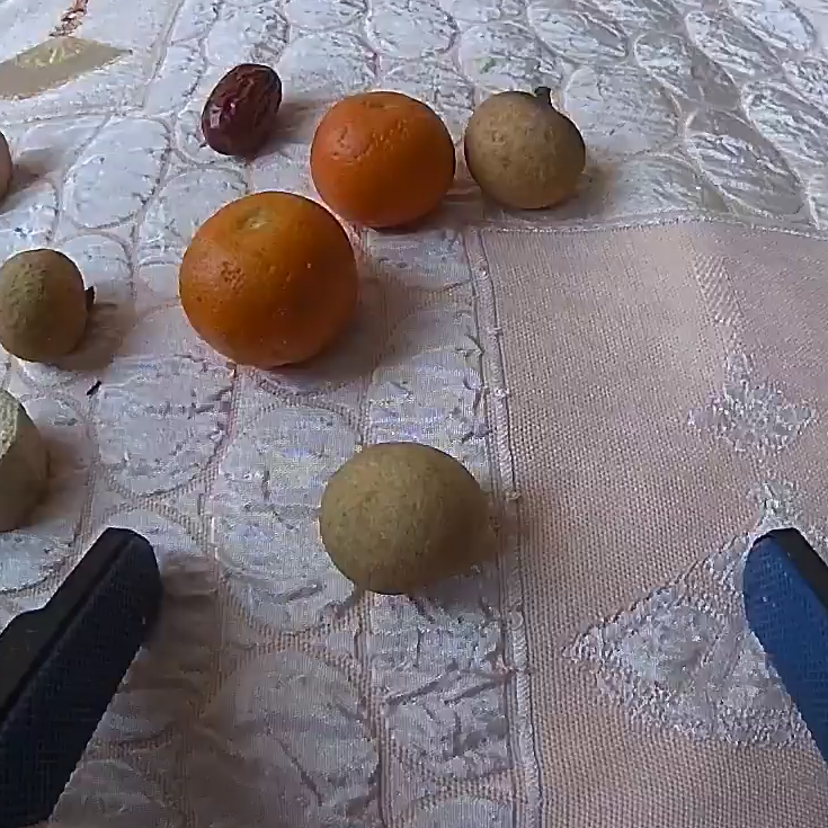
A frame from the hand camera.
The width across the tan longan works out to 2.6 cm.
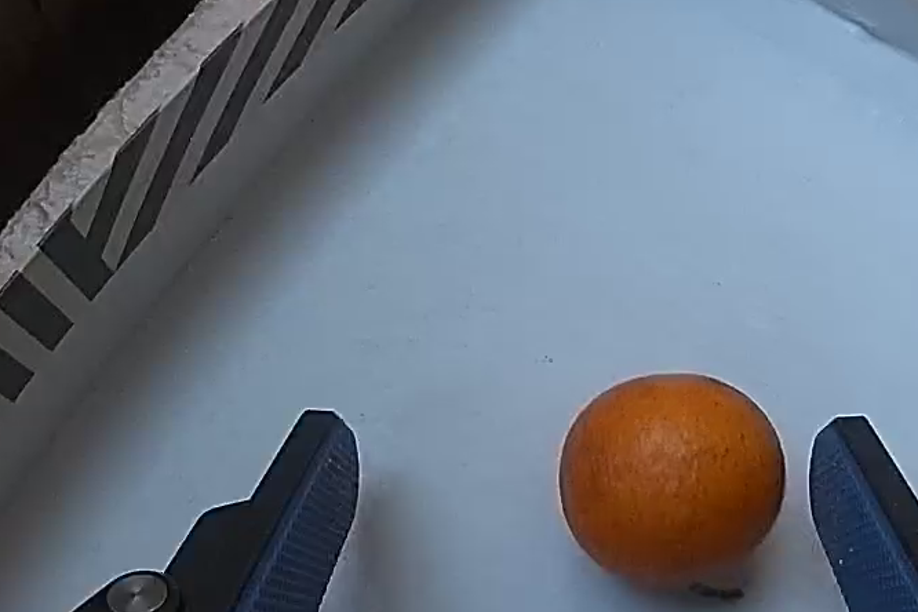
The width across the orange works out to 3.3 cm.
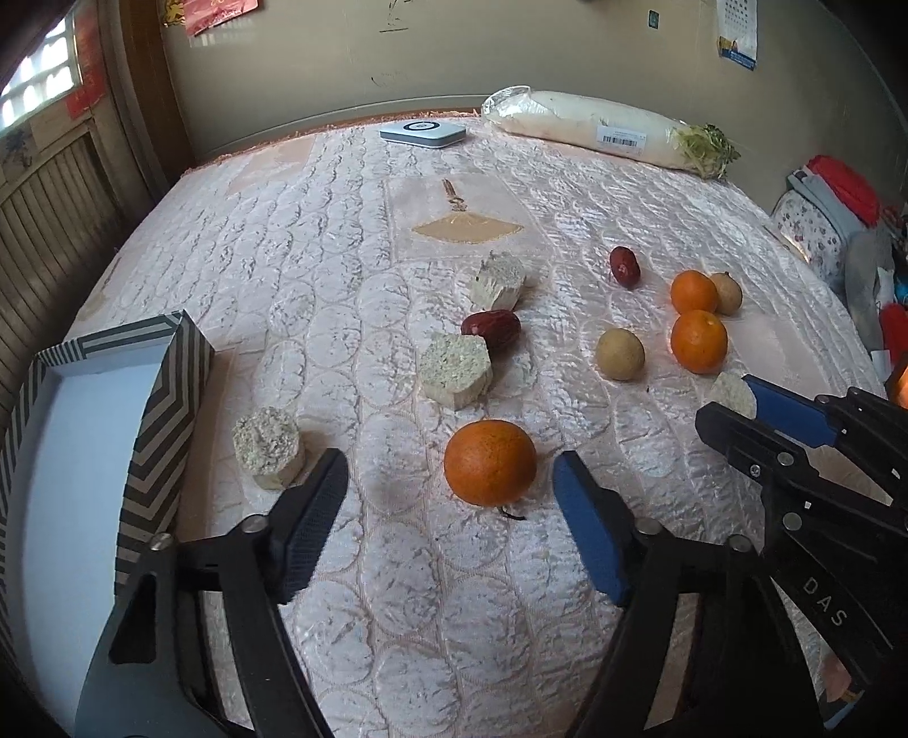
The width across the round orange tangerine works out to 3.2 cm.
